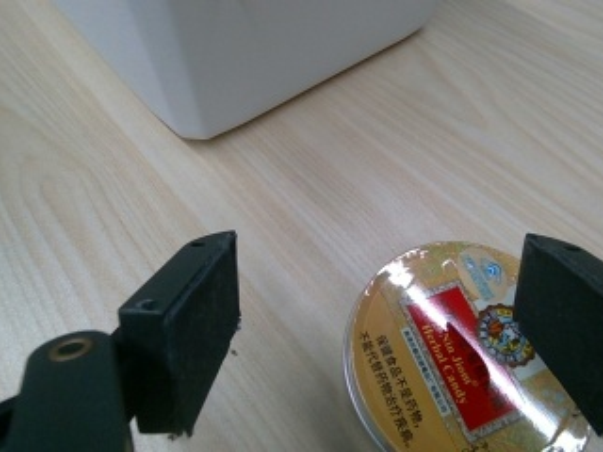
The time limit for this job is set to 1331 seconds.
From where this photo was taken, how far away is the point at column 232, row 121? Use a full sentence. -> The point at column 232, row 121 is at a depth of 17.7 cm.
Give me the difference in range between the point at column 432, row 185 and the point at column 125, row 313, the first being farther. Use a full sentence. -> From the viewpoint, the point at column 432, row 185 is farther than the point at column 125, row 313 by approximately 10.8 cm.
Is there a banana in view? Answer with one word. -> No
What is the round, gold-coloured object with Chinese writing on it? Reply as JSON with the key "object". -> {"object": "herbal candy tin"}
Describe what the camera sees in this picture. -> A round, shiny tin of herbal candy sits on a light wood-grain surface at the lower right. Two dark gripper fingers reach in from the bottom left and the right edge, with the right one covering part of the tin. The lower part of a pale grey or white object is visible at the top.
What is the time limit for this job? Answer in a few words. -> 1331 seconds
